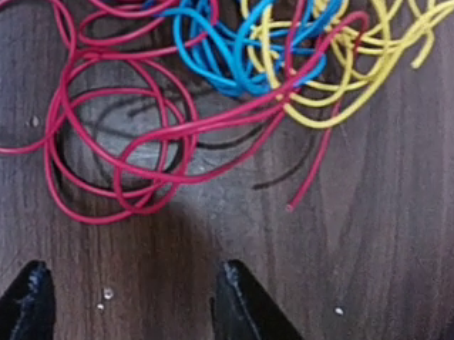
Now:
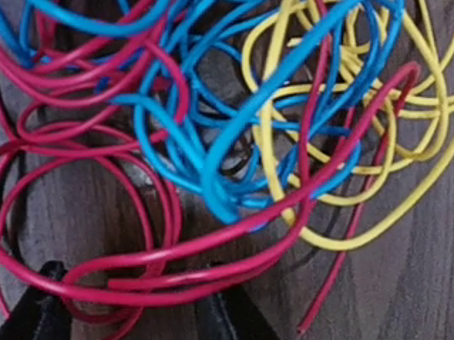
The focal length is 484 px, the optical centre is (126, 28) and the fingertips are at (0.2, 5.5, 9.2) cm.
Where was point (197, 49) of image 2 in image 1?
out of view
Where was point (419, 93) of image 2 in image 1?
[371, 35]
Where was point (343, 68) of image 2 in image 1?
[315, 11]
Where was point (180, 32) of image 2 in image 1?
out of view
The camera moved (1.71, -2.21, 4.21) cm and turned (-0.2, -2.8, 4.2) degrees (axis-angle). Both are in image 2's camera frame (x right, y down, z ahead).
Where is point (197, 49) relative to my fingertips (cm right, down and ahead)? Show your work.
Match in image 1: out of view, so can't triangulate
Depth ≈ 11.3 cm
Right of the camera = (x - centre x) × depth / focal length = (197 - 126) × 11.3 / 484 = 1.7 cm
Down from the camera = (y - centre y) × depth / focal length = (49 - 28) × 11.3 / 484 = 0.5 cm
Offset = (right, down, depth) - fingertips = (1.7, 0.5, 11.3) - (0.2, 5.5, 9.2) = (1.5, -5.0, 2.1) cm
Is that point where the fingertips would close? no
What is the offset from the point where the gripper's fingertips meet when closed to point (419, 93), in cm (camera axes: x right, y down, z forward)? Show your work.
Match in image 1: (371, 35)
Lens distortion: too large to triangulate
Depth ≈ 12.3 cm
Right of the camera ≈ 8.6 cm
Down from the camera ≈ 1.9 cm
Offset = (right, down, depth) - fingertips = (8.6, 1.9, 12.3) - (0.2, 5.5, 9.2) = (8.4, -3.6, 3.1) cm
Is that point where the fingertips would close? no
